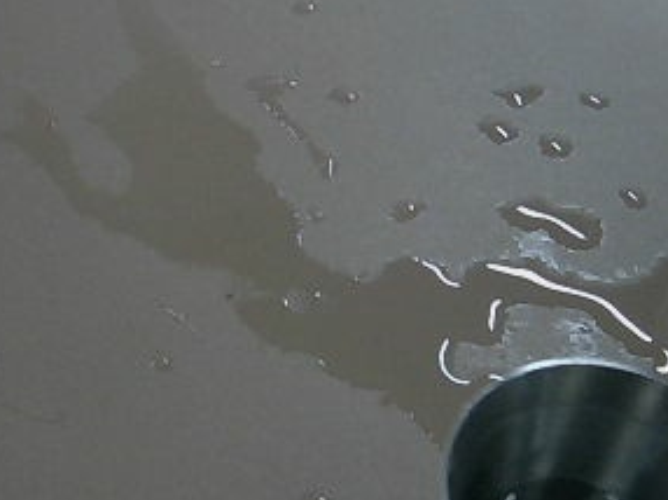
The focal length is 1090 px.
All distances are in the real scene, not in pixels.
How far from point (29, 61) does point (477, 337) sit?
183 mm

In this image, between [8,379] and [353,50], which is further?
[353,50]

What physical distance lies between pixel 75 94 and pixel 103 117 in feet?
0.05

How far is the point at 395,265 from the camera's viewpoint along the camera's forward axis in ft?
1.08

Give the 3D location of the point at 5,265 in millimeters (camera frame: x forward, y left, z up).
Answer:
(318, 94, -4)

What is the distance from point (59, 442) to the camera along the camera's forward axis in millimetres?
280

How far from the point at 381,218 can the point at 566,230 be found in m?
0.06

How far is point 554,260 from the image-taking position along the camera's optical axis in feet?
1.10

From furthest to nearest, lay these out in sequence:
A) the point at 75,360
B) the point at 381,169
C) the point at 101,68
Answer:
the point at 101,68, the point at 381,169, the point at 75,360

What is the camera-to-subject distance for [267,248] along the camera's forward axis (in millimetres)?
329

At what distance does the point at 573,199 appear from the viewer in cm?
35.2

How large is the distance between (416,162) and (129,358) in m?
0.12

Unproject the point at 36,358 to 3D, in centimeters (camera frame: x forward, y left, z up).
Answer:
(29.7, 8.0, -2.9)

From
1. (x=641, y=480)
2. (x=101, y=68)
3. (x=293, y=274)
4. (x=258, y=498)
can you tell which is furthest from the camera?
(x=101, y=68)

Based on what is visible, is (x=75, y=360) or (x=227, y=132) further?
(x=227, y=132)

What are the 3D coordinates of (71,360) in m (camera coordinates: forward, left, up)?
(0.297, 0.071, -0.030)

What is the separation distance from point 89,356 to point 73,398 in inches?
0.55

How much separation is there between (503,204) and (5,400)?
0.16 metres

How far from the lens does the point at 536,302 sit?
1.056 feet

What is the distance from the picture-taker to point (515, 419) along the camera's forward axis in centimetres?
16.2

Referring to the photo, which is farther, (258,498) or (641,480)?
(258,498)

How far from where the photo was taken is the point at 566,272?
1.085ft

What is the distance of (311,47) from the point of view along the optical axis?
394mm
